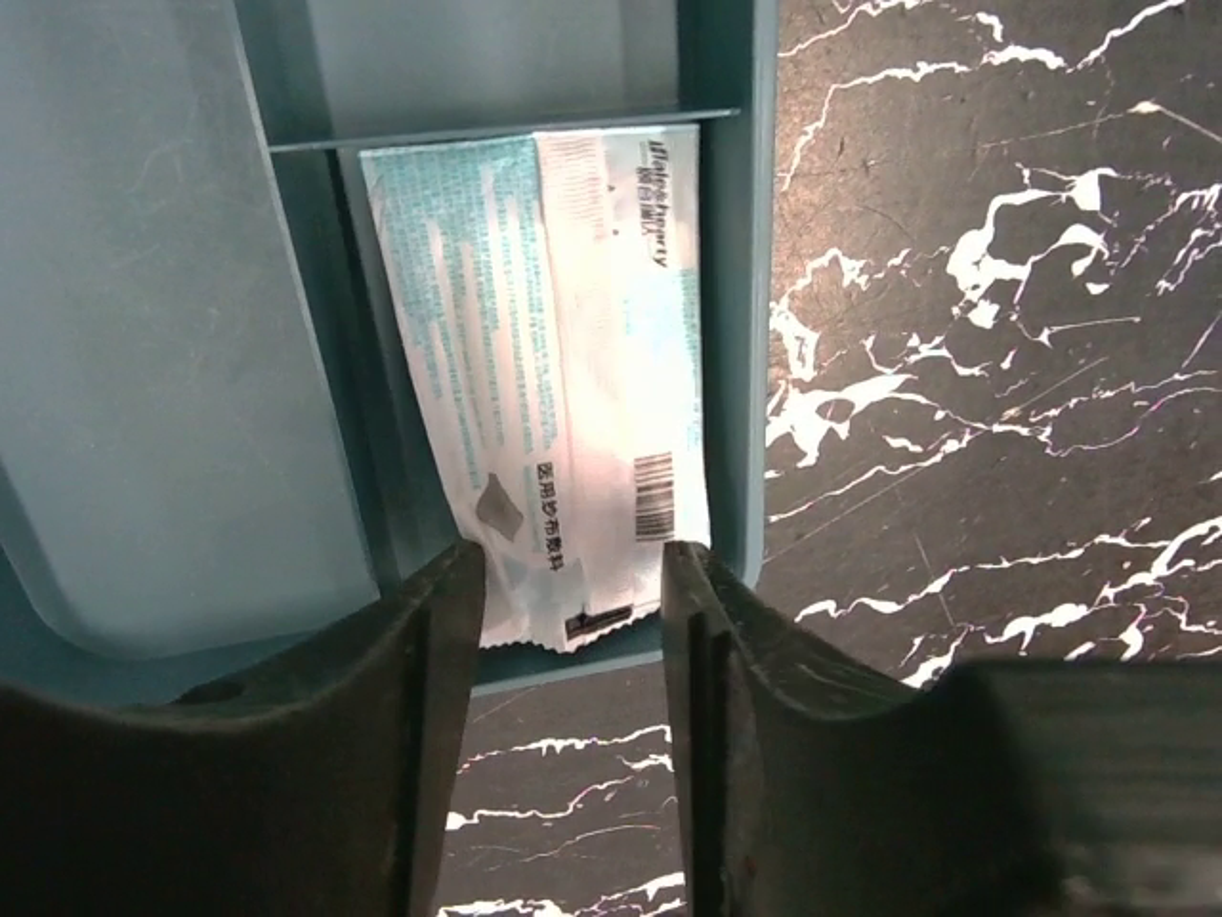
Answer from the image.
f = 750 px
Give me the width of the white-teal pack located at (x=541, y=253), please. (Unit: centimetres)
Somewhere near 5.2 cm.
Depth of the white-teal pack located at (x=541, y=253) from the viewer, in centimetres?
Depth: 12.8 cm.
